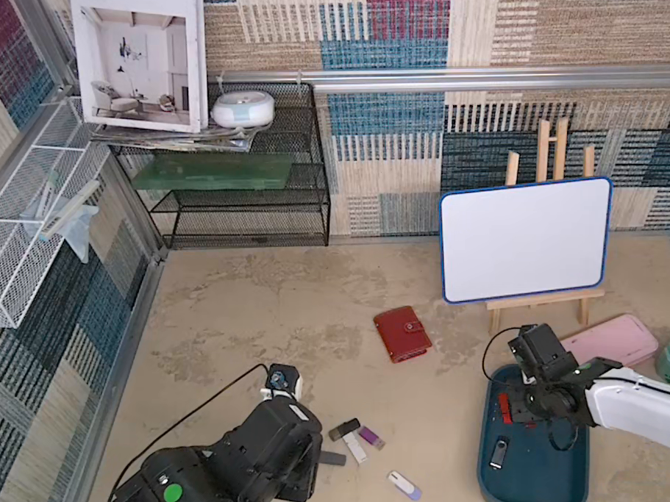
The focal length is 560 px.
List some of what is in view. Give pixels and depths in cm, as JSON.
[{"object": "wooden easel", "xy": [493, 309], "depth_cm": 103.7}, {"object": "red leather wallet", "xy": [406, 339], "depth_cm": 105.8}]
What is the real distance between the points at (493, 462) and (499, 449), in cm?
2.5
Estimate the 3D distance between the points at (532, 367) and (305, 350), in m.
0.46
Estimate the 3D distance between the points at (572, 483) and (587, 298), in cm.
34.7
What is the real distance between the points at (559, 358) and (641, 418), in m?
0.17
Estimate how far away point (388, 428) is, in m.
0.95
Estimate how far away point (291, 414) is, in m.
0.53
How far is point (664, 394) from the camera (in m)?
0.58
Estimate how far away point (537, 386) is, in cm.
79.9
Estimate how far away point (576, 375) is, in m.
0.70
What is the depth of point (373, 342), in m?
1.06
